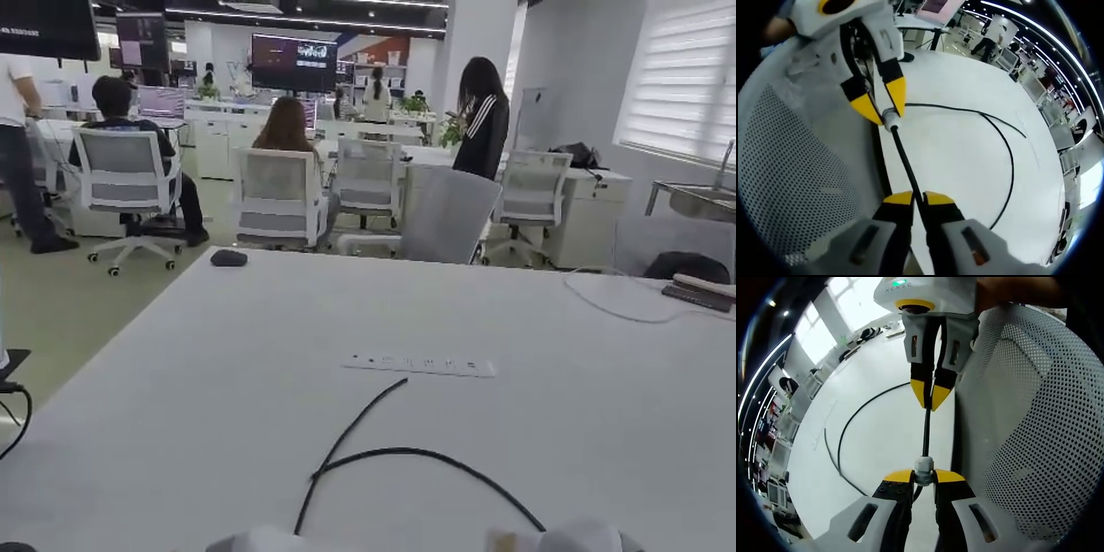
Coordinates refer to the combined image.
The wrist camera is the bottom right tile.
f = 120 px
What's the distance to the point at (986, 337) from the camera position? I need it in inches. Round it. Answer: 6
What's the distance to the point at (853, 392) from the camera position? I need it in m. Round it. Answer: 0.47
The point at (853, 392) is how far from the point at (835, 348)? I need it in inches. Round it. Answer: 117
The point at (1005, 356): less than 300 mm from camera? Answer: yep
